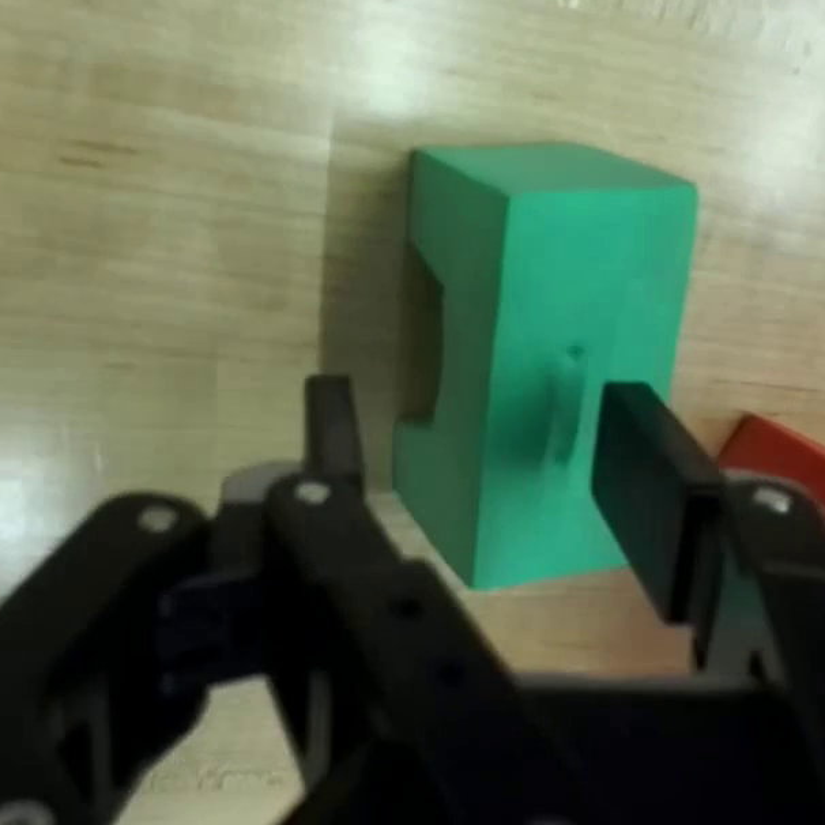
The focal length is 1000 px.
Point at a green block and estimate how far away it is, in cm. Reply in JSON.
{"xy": [550, 228], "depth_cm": 15.6}
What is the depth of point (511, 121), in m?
0.192
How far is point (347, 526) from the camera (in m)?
0.117
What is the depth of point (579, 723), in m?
0.088
